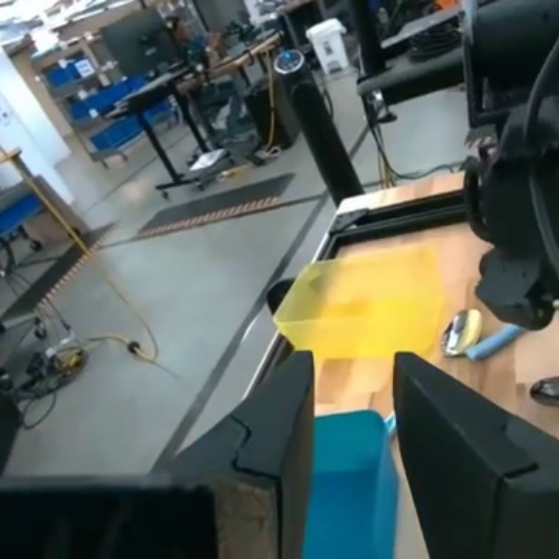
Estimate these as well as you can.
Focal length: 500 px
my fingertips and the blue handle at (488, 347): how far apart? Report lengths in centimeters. That's about 43.9cm.
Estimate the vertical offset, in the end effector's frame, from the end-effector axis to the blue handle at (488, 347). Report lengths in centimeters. It's 17.9cm down.
